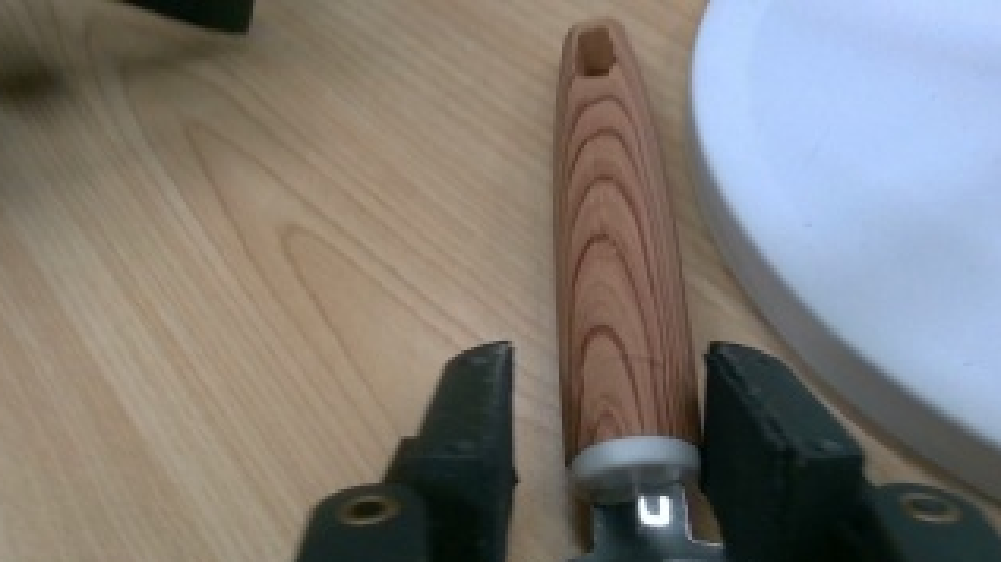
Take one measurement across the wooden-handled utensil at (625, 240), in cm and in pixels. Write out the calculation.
True span ≈ 2.3 cm
Edge pixels: (552, 244), (678, 238)
Span in pixels = √((678 − 552)² + (244 − 238)²) = 126 px
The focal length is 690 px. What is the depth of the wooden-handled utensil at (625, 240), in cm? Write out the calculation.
Distance = focal length × true span / span in pixels = 690 × 2.3 / 126 = 12.6 cm
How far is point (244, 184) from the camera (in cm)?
15.9
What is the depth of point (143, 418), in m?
0.13
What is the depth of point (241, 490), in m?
0.12
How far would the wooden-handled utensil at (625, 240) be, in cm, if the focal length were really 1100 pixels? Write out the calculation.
Distance = focal length × true span / span in pixels = 1100 × 2.3 / 126 = 20.1 cm
